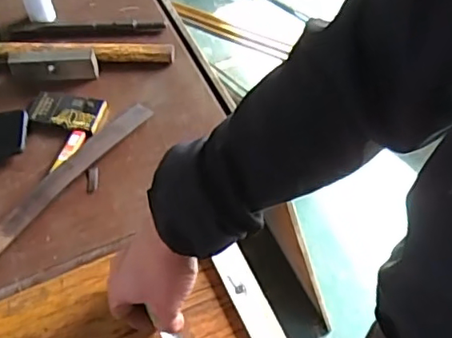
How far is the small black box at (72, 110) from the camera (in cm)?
81.0
